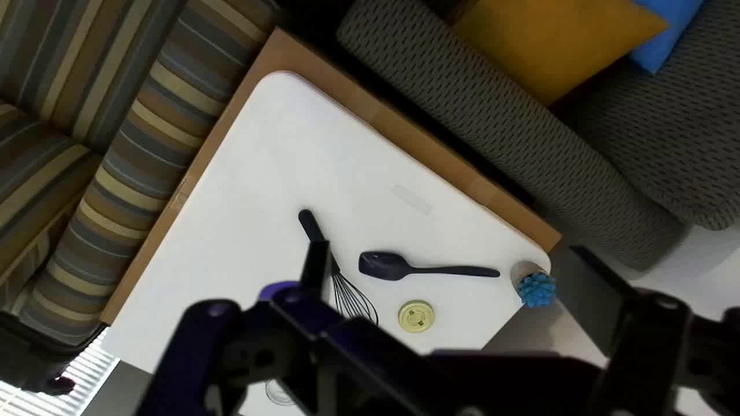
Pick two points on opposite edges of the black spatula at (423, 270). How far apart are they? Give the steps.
Actual size ≈ 22.0 cm
Endpoints: (358, 262), (477, 277)
Size in the image = √((477 − 358)² + (277 − 262)²) = 120 px
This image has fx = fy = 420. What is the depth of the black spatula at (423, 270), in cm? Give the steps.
Depth = focal length × actual size ÷ size in the image = 420 × 22.0 ÷ 120 = 77.0 cm
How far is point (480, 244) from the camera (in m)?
0.748
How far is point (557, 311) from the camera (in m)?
0.997
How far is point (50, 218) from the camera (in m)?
0.745
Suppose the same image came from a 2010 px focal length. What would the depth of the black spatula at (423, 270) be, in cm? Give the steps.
Depth = focal length × actual size ÷ size in the image = 2010 × 22.0 ÷ 120 = 368.5 cm
